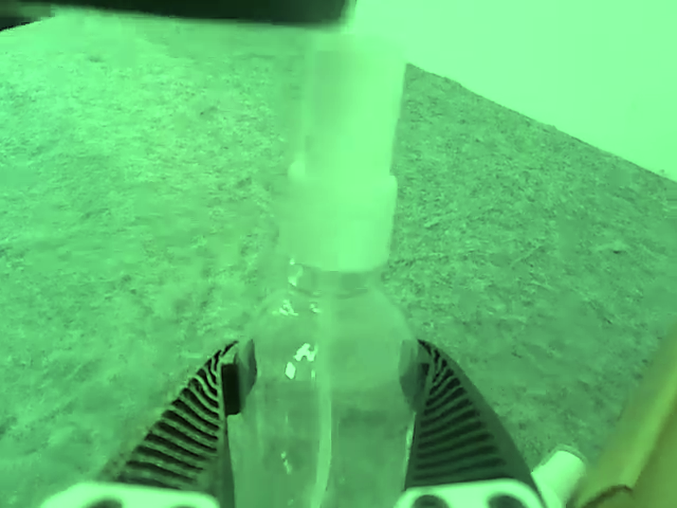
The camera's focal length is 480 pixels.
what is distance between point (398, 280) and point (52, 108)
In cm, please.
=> It's about 33.5 centimetres.
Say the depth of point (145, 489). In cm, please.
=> Around 7.0 centimetres.
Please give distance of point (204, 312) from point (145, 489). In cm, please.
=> They're about 21.1 centimetres apart.
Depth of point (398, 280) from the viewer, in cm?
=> The depth is 29.9 centimetres.
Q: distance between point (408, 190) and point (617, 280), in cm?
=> ~15.4 centimetres
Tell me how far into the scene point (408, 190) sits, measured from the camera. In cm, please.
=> Around 36.1 centimetres.
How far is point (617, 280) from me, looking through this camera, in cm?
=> The camera is 31.1 centimetres from point (617, 280).
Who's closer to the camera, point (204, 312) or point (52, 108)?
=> Point (204, 312) is closest.
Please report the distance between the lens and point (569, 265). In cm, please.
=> Maybe 31.8 centimetres.
